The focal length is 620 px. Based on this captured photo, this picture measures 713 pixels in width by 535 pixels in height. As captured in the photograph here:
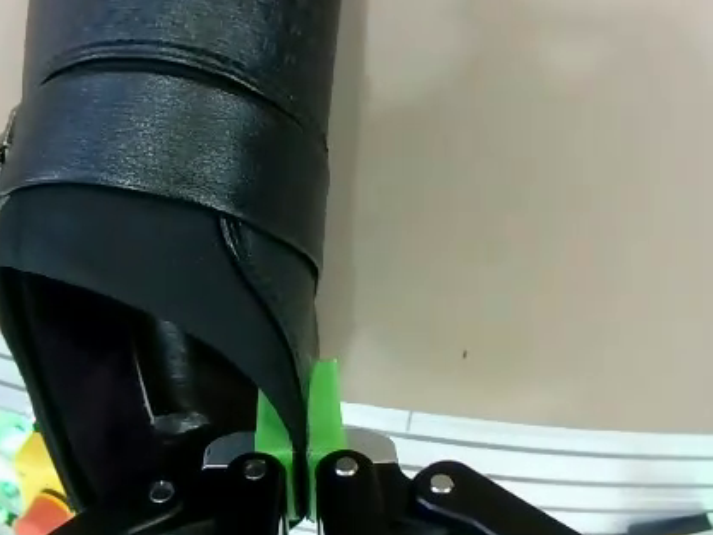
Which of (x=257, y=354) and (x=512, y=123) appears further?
(x=512, y=123)

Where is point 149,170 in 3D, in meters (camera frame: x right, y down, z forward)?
(-0.033, -0.016, 0.096)

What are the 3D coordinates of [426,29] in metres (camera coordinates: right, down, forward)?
(0.021, -0.067, 0.166)

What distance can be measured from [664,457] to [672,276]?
0.28 meters

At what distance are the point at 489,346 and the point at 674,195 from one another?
8.1cm

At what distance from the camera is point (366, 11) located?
0.542 feet

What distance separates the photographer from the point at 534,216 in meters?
0.19

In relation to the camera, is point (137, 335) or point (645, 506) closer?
point (137, 335)

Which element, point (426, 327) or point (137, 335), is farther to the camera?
point (426, 327)

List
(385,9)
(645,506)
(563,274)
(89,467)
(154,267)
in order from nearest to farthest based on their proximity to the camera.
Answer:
(154,267), (89,467), (385,9), (563,274), (645,506)

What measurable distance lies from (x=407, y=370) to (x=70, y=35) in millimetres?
162

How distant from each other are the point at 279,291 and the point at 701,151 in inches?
5.64

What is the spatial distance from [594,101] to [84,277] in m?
0.15

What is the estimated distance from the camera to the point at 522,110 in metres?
0.17

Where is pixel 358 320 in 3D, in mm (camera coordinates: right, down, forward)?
(1, 18, 215)

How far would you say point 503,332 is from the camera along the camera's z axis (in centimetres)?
21.1

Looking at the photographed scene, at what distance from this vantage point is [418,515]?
3.81 inches

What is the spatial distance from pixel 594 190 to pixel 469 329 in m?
0.06

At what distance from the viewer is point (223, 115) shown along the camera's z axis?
4.01 inches

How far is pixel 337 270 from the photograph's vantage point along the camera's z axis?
207mm

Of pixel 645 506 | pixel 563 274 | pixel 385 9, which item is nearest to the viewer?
pixel 385 9

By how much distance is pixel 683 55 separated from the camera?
0.16 m

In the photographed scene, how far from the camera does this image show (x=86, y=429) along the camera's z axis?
13.2cm
